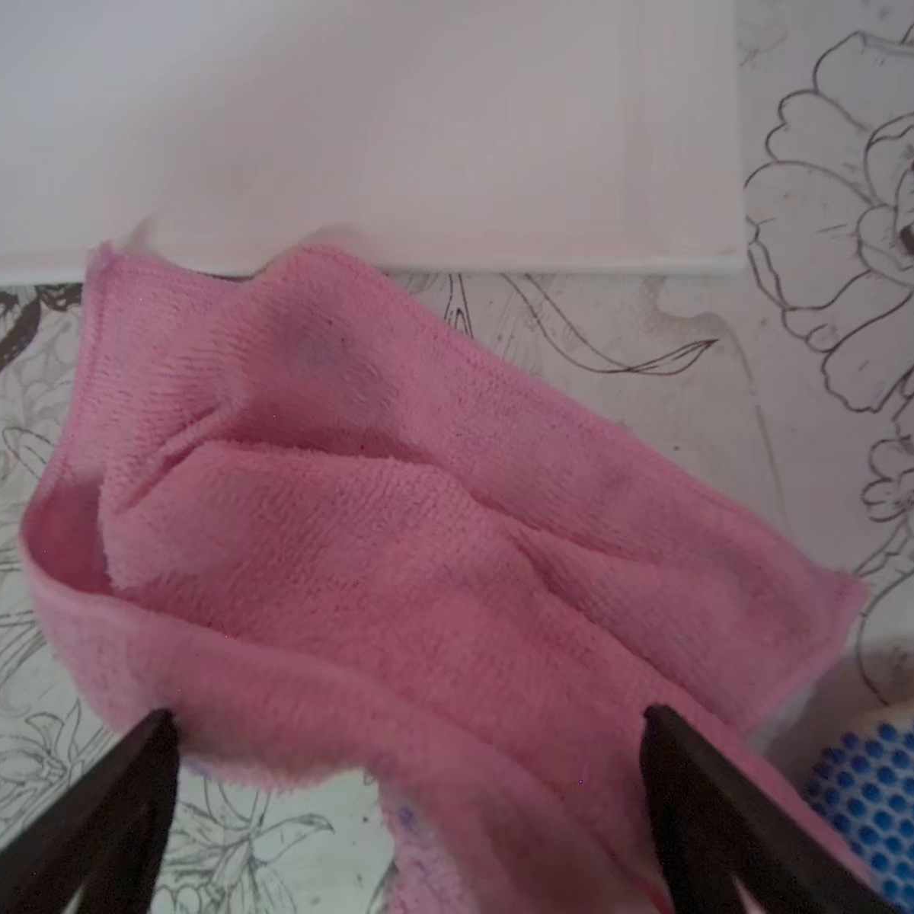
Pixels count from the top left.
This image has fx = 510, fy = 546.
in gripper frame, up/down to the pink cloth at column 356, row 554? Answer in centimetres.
1.7 centimetres up in the tool frame.
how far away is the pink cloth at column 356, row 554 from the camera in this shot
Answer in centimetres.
Around 11.5 centimetres.
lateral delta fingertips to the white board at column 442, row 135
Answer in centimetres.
Something like 0.9 centimetres to the right.
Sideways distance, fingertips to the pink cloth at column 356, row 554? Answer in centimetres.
It's 1.2 centimetres to the left.
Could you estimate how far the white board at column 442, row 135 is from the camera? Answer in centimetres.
Roughly 14.8 centimetres.
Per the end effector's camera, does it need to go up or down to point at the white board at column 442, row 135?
Needs to go up.
